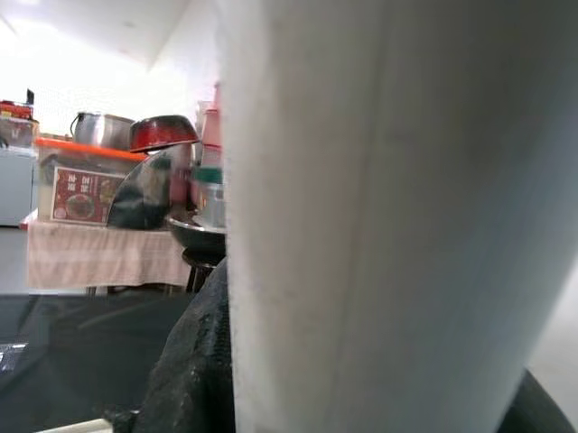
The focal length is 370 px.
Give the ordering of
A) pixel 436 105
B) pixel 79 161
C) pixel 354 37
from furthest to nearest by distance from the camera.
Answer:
pixel 79 161 → pixel 354 37 → pixel 436 105

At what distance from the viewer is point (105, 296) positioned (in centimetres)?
69.0

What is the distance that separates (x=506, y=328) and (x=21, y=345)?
0.60 metres

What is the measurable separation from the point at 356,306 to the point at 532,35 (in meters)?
0.07

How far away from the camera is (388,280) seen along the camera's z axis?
0.10 meters

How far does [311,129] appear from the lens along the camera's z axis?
0.336 ft

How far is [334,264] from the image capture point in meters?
0.10

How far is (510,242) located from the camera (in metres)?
0.08

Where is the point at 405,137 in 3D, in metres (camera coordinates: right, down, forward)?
(0.029, -0.020, 0.093)

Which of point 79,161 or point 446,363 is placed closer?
point 446,363

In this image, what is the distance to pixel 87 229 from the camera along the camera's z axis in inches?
45.12

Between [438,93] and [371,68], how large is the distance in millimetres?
31

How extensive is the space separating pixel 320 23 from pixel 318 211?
0.05 meters

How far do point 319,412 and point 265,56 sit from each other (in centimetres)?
9.6

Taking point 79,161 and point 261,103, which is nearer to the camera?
point 261,103

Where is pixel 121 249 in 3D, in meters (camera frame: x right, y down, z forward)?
(-0.560, 0.105, 1.198)

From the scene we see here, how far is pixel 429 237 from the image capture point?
0.245 feet

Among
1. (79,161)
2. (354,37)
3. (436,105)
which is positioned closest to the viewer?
(436,105)

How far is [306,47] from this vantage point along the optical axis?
10.1cm

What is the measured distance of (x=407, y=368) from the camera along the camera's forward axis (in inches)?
3.03

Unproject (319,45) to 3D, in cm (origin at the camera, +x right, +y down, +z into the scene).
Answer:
(0.7, -4.7, 9.9)

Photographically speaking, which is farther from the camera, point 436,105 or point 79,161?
point 79,161

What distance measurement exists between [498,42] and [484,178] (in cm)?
2.5
